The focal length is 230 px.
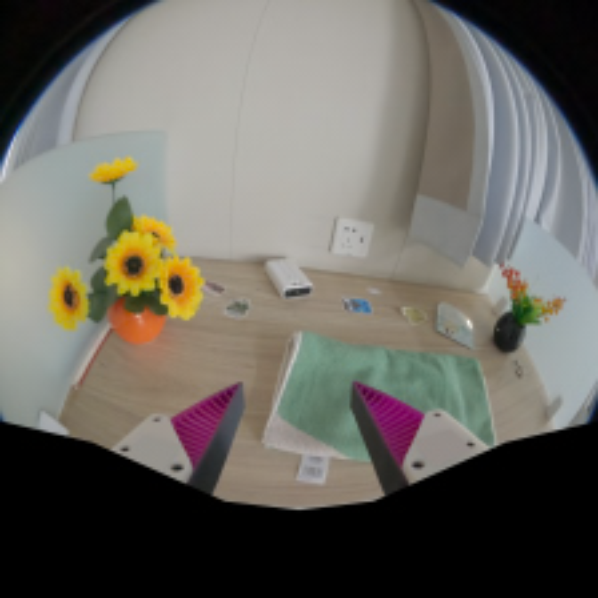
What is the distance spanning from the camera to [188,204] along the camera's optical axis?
453 mm

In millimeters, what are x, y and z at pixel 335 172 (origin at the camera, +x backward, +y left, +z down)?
(-427, -73, -258)

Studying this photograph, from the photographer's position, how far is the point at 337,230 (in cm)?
50.4

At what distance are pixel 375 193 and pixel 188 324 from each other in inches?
17.88

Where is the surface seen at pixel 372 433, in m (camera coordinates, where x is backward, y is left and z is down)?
(-0.100, -0.037, 0.069)

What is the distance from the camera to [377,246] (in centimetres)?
53.2

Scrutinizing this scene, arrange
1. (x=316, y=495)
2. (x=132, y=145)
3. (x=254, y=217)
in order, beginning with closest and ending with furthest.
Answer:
(x=316, y=495), (x=132, y=145), (x=254, y=217)

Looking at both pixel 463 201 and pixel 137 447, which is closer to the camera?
pixel 137 447

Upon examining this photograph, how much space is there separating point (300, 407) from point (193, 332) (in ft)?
0.692

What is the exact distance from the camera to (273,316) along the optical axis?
1.350 feet

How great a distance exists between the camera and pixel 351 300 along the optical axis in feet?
1.584

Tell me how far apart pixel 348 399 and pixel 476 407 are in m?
0.232

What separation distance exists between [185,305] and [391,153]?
47.5cm

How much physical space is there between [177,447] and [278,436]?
181mm

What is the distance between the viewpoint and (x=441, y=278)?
1.946ft

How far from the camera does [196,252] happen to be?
0.527 metres

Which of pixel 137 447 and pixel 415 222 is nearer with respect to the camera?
pixel 137 447

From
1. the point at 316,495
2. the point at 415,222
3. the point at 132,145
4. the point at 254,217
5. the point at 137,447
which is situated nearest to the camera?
the point at 137,447

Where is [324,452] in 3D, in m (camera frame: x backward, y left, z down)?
(-0.211, -0.027, 0.167)

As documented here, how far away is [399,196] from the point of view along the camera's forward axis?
0.454 metres

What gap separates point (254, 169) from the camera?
0.419 meters

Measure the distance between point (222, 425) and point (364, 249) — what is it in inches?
19.91

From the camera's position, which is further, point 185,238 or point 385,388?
point 185,238
